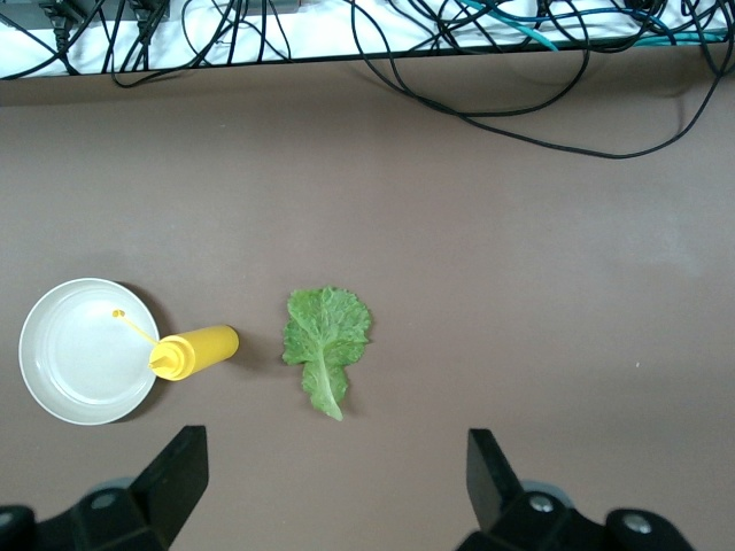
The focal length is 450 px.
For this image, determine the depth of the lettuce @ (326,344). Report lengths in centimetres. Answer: 57.7 cm
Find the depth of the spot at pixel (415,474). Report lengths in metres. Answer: 0.585 m
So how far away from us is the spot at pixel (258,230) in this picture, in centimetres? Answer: 60.6 cm
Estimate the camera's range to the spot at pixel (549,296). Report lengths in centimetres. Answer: 57.9 cm
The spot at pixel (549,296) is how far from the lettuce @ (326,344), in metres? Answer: 0.297 m
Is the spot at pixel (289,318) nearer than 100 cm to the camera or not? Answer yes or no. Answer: Yes
